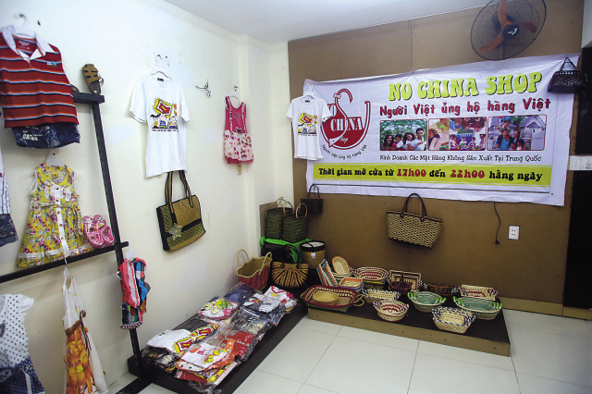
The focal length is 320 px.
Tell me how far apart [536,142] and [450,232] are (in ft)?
3.46

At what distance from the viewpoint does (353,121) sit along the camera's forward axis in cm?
336

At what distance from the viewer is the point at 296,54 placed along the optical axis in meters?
3.56

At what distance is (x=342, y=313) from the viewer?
2.82m

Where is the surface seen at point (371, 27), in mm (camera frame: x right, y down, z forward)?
(761, -1712, 3184)

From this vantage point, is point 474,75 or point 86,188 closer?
point 86,188

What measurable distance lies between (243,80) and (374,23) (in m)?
1.44

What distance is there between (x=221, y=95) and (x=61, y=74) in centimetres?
157

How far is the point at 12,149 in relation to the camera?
65.2 inches

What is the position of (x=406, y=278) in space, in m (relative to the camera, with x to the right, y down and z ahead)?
(1.12, 0.83, 3.19)

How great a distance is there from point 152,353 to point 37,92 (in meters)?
1.76

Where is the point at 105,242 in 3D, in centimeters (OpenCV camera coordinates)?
(-118, 28, 196)

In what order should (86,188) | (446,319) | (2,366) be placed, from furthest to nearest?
(446,319) > (86,188) > (2,366)

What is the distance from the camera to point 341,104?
3.40m

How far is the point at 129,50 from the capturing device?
223 cm

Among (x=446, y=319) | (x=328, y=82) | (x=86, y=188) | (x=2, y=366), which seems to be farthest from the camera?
(x=328, y=82)

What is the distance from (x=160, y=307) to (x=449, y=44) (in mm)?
3399

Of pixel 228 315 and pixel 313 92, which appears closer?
pixel 228 315

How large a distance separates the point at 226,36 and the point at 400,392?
133 inches

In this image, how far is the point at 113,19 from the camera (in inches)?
82.9

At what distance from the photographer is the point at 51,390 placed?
71.6 inches

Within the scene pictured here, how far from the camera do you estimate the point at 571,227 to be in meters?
2.71

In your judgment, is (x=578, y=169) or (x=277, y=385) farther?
(x=578, y=169)
